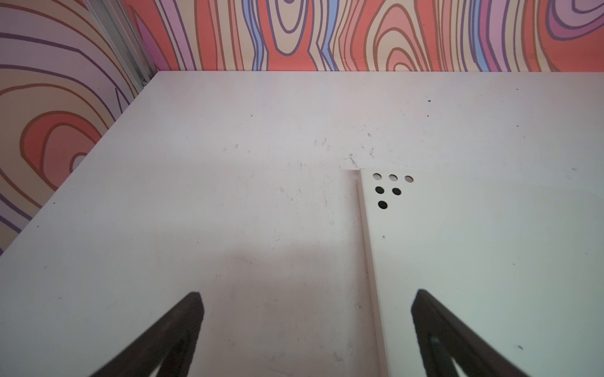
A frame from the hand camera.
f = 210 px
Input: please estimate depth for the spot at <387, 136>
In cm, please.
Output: About 26.4 cm
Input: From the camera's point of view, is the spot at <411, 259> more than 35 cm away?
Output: No
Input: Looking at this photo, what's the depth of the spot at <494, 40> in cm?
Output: About 37.4 cm
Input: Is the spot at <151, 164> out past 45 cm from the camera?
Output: No
